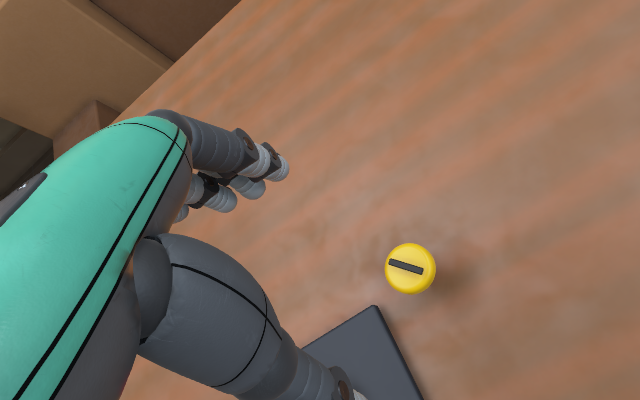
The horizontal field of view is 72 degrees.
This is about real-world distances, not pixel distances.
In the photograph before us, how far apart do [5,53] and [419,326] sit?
6.192 ft

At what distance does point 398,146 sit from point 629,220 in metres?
0.18

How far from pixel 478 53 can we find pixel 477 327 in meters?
0.23

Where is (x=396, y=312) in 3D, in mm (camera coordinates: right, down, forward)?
(60, 89, 346)

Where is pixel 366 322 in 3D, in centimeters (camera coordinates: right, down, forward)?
(3.7, 9.7, 34.6)

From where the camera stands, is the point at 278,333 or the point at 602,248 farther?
the point at 602,248

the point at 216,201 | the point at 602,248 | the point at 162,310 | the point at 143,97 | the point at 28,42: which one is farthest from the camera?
the point at 28,42

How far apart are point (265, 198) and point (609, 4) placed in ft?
1.11

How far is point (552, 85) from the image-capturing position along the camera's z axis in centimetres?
34.0

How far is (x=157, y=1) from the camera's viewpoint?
1796 millimetres

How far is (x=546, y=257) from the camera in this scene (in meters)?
0.30

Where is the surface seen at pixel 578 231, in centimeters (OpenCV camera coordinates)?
(17.6, 2.2, 29.9)

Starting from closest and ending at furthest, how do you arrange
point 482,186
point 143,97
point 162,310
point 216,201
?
1. point 162,310
2. point 216,201
3. point 482,186
4. point 143,97

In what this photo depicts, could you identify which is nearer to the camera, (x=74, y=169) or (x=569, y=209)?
(x=74, y=169)

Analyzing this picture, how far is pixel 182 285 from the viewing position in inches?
3.69

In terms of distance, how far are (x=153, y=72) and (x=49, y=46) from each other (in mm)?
388

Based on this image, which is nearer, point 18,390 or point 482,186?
point 18,390

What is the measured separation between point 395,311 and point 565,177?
0.524 ft

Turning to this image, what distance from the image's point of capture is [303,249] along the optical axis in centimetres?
41.1

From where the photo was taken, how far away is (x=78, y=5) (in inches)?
63.31

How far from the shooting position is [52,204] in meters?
0.09

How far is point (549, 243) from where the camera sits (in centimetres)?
30.6

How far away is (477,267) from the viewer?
1.068 feet
